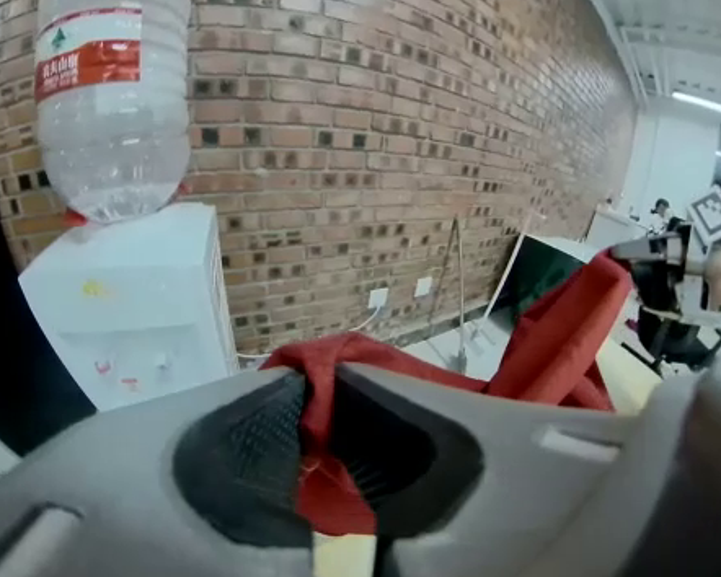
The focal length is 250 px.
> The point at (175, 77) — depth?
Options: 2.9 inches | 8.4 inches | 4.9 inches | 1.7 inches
8.4 inches
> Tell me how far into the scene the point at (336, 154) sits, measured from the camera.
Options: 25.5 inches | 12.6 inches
25.5 inches
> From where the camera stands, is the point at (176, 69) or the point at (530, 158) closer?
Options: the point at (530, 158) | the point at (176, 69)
the point at (176, 69)
